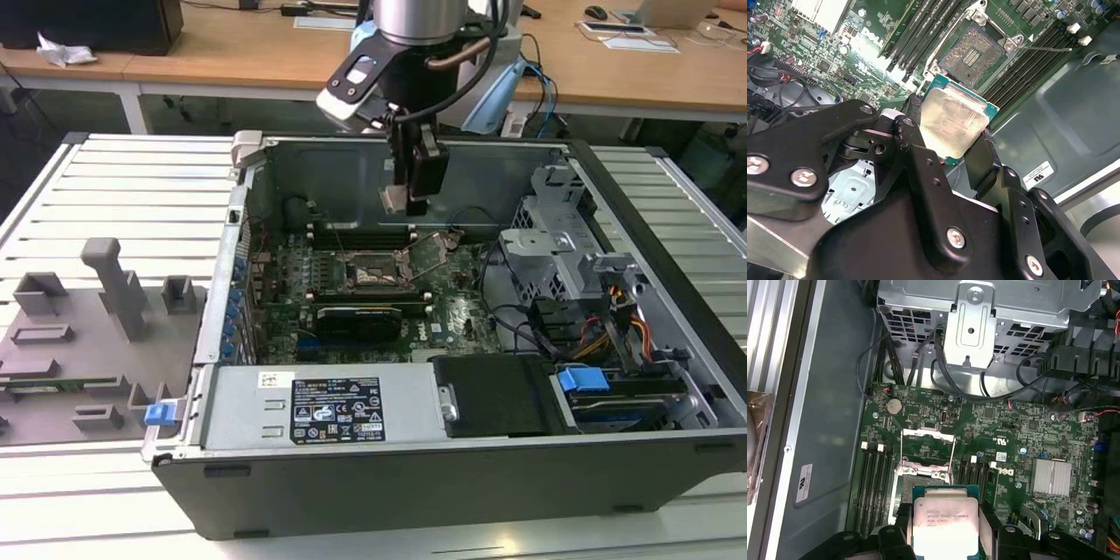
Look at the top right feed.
Measured in 3D, the distance from the silvery cpu at (954, 126) to the green motherboard at (863, 58) is 17 centimetres.
Measured from the camera, the green motherboard at (863, 58) is 27 centimetres away.
Out of the surface at (785, 145) and the silvery cpu at (954, 126), closest to the camera is the surface at (785, 145).
